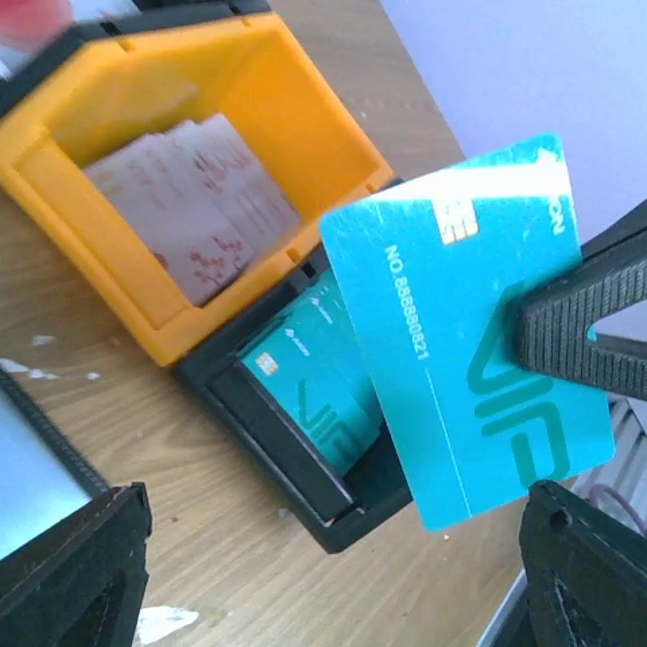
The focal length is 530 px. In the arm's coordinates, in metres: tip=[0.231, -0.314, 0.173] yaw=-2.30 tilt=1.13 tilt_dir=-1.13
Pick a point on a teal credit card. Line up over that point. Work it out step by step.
Teal credit card: pixel (434, 256)
Spot straight below the gripper: (64, 585)
Gap right in the image ≈ 0.013 m
Gap up in the image ≈ 0.053 m
Image right, in the arm's axes = (cos(yaw), sin(yaw)) = (cos(-2.30), sin(-2.30)) = (-0.666, -0.746)
Image up, in the arm's axes = (-sin(yaw), cos(yaw)) = (0.746, -0.666)
Move = gap right × image right + gap up × image up = 0.013 × (-0.666, -0.746) + 0.053 × (0.746, -0.666) = (0.031, -0.045) m
Target = tip + move = (0.231, -0.314) + (0.031, -0.045) = (0.262, -0.359) m
Length of the move = √(0.031² + (-0.045)²) = 0.055 m
Lined up to begin with (within 0.02 m)? 0.055 ≥ 0.02, so no
